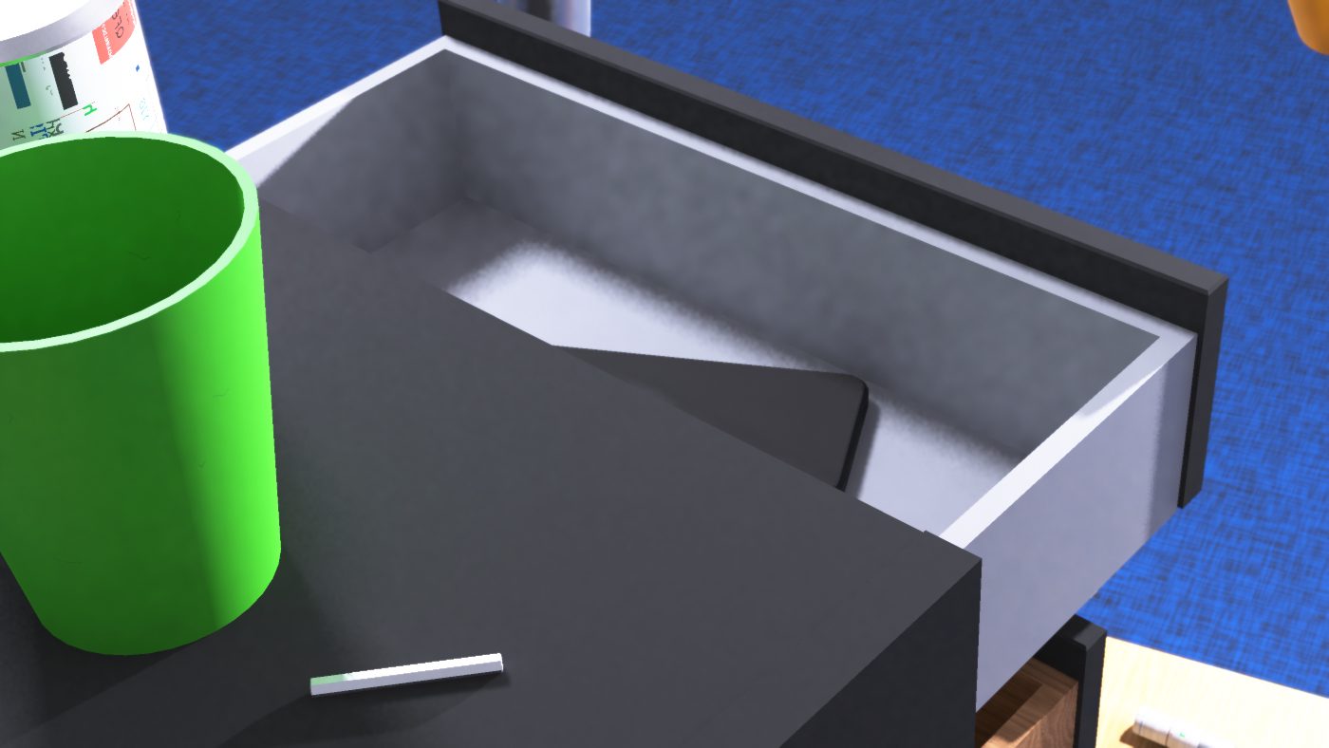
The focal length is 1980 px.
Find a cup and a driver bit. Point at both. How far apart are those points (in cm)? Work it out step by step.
Cup: at (138, 397), depth: about 41.7 cm
Driver bit: at (405, 675), depth: about 45.4 cm
Difference across the image: about 8.2 cm
Depth difference = 45.4 - 41.7 = 3.7 cm
Straight-line distance = sqrt(difference across the image^2 + depth difference^2) = sqrt(8.2^2 + 3.7^2) = 9.0 cm
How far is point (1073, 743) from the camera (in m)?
0.650
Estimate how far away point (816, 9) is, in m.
3.347
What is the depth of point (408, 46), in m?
3.338
